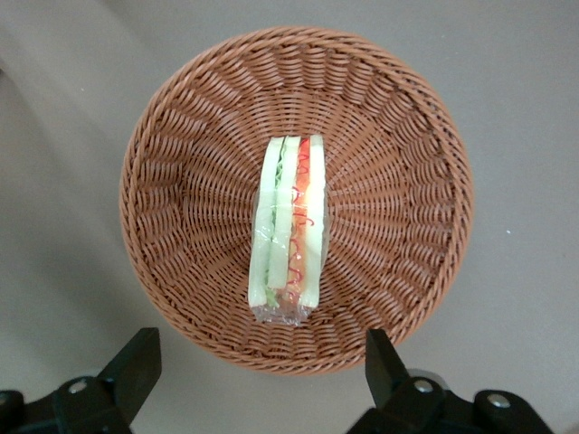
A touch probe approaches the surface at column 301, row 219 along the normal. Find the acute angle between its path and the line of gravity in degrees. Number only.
37
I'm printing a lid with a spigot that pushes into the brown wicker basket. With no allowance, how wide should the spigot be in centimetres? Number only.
27.4
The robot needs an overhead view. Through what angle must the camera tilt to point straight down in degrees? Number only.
10
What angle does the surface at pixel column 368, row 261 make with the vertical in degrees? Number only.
84
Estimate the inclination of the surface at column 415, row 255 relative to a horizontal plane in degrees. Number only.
63
